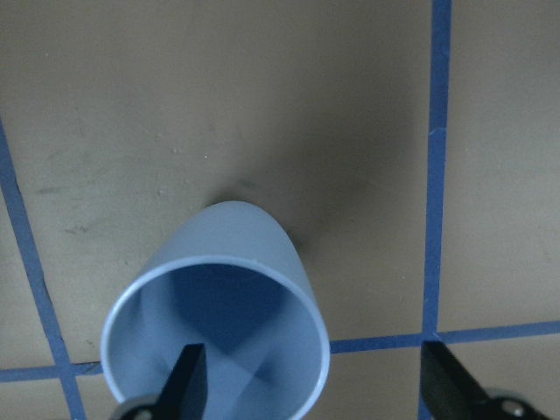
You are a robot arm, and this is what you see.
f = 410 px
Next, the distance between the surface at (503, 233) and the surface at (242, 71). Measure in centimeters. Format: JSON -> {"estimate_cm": 18.0}
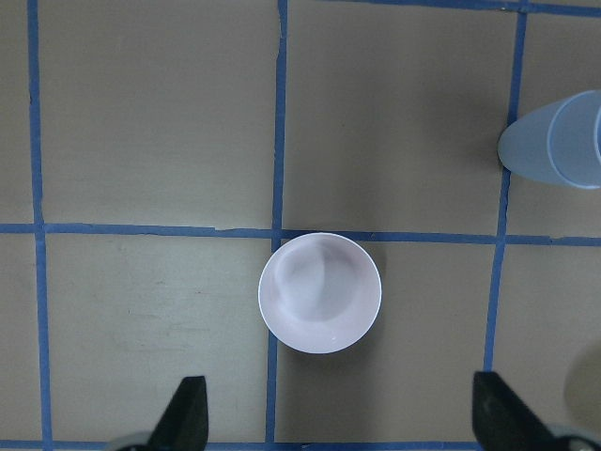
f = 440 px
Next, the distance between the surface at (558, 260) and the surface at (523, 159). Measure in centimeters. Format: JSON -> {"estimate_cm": 14.8}
